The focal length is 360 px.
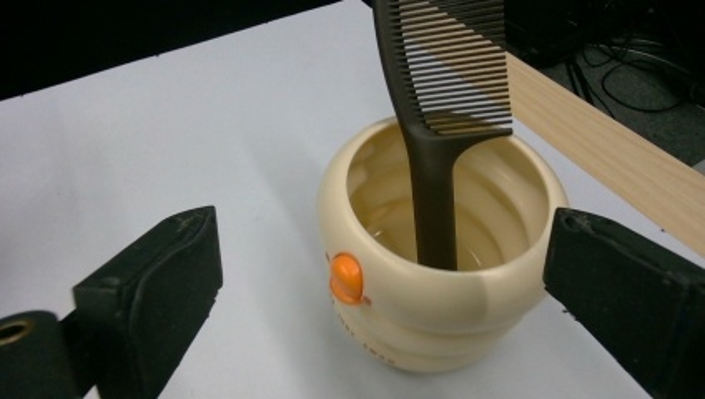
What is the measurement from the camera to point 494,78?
0.15 metres

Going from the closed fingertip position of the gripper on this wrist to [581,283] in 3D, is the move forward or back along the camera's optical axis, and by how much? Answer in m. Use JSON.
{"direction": "back", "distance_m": 0.032}

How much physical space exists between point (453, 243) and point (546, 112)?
0.782 ft

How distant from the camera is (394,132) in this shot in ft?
0.55

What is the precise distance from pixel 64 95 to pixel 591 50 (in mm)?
1789

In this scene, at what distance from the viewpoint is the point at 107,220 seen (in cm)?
25.8

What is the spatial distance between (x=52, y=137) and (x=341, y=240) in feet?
1.06

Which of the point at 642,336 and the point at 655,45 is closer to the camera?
the point at 642,336

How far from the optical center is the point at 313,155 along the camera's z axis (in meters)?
0.29

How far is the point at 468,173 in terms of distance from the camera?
0.19 m

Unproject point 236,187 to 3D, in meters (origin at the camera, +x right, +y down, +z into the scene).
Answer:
(-0.087, -0.009, 0.273)

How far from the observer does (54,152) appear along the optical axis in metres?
0.30

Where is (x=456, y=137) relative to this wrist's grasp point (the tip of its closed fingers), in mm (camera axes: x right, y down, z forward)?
(36, -33, 42)

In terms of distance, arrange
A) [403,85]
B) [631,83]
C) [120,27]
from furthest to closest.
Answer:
[631,83], [120,27], [403,85]

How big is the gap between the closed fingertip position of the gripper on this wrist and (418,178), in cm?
5.5

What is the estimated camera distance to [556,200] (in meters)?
0.14

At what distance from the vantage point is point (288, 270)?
0.753 ft

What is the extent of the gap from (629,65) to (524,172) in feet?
5.60

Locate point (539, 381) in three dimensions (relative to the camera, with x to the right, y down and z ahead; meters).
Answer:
(0.097, 0.094, 0.185)

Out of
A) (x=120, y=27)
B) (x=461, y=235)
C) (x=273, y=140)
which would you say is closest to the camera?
(x=461, y=235)

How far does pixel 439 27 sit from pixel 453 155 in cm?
5.2

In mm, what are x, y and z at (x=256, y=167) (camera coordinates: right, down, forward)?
(-75, -25, 285)

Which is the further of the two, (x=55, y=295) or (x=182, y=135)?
(x=182, y=135)

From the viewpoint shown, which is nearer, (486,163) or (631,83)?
(486,163)

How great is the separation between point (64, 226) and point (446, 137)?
10.62 inches

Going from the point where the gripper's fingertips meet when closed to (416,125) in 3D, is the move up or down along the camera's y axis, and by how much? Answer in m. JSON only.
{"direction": "up", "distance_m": 0.038}

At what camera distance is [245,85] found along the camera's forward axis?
0.35 meters
